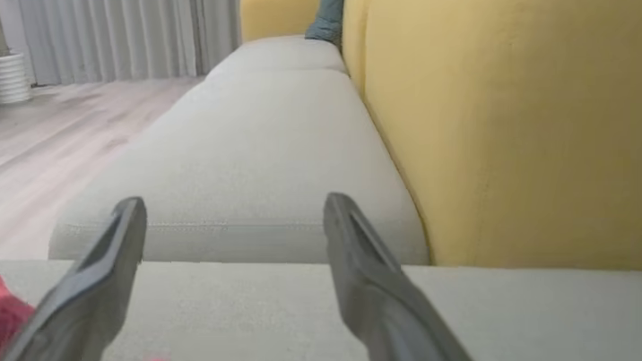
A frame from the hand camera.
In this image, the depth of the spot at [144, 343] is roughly 32.4 cm.
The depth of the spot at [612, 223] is 53.1 cm.
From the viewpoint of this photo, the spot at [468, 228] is 57.7 cm away.
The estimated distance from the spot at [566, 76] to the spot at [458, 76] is 10.7 cm.
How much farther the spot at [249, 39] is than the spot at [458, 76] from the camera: 223.1 cm.
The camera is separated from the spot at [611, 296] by 42.1 cm.
